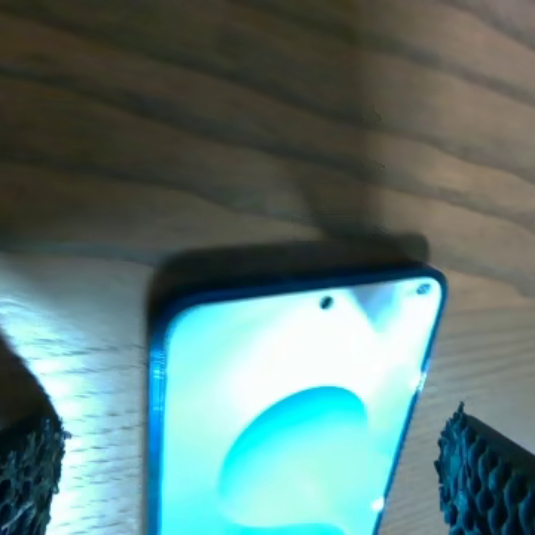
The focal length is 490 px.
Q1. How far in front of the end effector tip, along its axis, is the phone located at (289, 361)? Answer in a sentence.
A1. Moving straight along its axis, the tool tip reaches the level of the phone located at (289, 361) after 1.6 centimetres.

